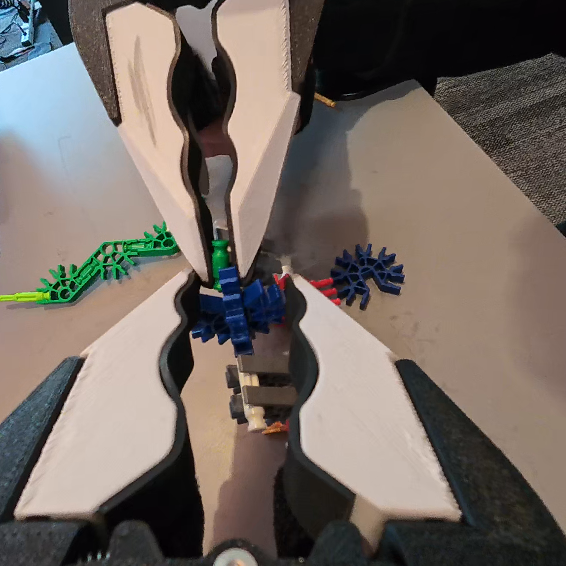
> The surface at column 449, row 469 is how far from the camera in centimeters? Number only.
6.9
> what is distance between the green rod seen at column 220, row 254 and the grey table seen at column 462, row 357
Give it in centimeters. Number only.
12.9
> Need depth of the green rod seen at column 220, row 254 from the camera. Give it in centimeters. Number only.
14.0
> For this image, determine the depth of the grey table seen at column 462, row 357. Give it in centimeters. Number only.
19.7
